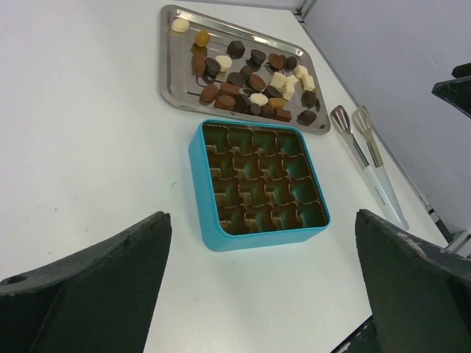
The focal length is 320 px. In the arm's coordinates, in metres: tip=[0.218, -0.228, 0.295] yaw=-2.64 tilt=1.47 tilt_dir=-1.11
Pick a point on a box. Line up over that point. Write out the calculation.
Box: pixel (258, 237)
Spot straight below the gripper: (154, 316)
Offset right in the image ≈ 0.106 m
Offset up in the image ≈ 0.098 m
Image right, in the arm's axes = (cos(yaw), sin(yaw)) = (cos(-2.64), sin(-2.64)) = (-0.877, -0.481)
Image up, in the arm's axes = (-sin(yaw), cos(yaw)) = (0.481, -0.877)
Move = offset right × image right + offset up × image up = 0.106 × (-0.877, -0.481) + 0.098 × (0.481, -0.877) = (-0.046, -0.137) m
New position = tip + move = (0.218, -0.228) + (-0.046, -0.137) = (0.172, -0.365) m
Distance to move = √((-0.046)² + (-0.137)²) = 0.145 m
Already lined up (within 0.02 m)? 0.145 ≥ 0.02, so no
